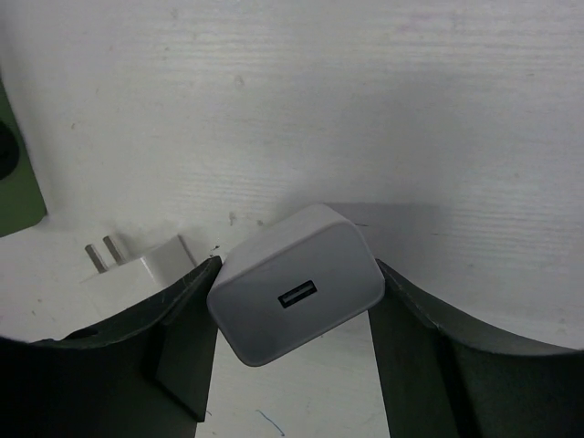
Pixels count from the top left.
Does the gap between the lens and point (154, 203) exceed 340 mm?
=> No.
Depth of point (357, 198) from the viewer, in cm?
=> Around 16.0 cm.
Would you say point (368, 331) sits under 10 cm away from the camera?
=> No.
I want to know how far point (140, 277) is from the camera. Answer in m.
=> Around 0.174 m.
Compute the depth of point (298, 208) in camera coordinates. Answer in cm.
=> Around 17.0 cm.
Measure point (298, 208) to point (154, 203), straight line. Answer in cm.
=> Around 8.1 cm.
